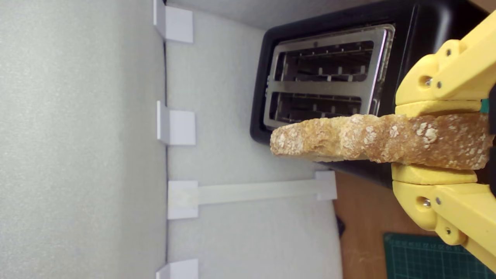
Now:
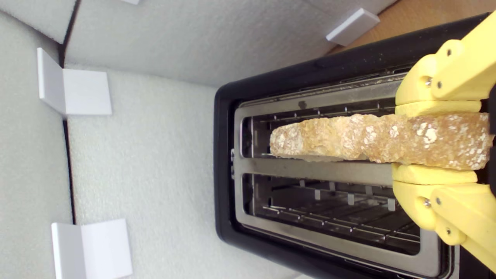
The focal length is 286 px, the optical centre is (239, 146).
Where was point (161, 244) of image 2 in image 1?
[214, 134]
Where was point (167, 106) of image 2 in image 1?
[230, 42]
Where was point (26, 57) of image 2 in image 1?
out of view
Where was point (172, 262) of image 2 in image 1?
[219, 146]
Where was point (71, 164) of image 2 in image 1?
[166, 71]
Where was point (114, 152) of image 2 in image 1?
[192, 69]
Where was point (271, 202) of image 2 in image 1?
[289, 116]
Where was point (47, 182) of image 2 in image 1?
[154, 78]
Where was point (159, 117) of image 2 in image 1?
[223, 49]
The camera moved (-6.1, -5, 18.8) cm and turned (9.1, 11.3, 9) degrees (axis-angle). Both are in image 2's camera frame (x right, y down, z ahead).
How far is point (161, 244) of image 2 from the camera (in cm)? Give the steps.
Same point in image 1: (214, 134)
Lens distortion: small
Without the rotation = (214, 134) rotated by (-9.1, -11.3, -9) degrees = (157, 189)
Shift in y = 189 - 244 = -55 px
Pixels from centre = 189 - 146 = 43 px
Depth = (focal length * move down - pixels from centre * move ahead) / shift = (286 * (-5) - 43 * 18.8) / (-55) = (-1430 - 808.4) / (-55) = -2238.4 / (-55) = 40.7 cm
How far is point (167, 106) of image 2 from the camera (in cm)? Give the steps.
Same point in image 1: (230, 42)
Lens distortion: small
Without the rotation = (230, 42) rotated by (-9.1, -11.3, -9) degrees = (162, 96)
Shift in y = 96 - 106 = -10 px
Pixels from centre = 96 - 146 = -50 px
Depth = (focal length * move down - pixels from centre * move ahead) / shift = (286 * (-5) - (-50) * 18.8) / (-10) = (-1430 - (-940)) / (-10) = -490 / (-10) = 49.0 cm
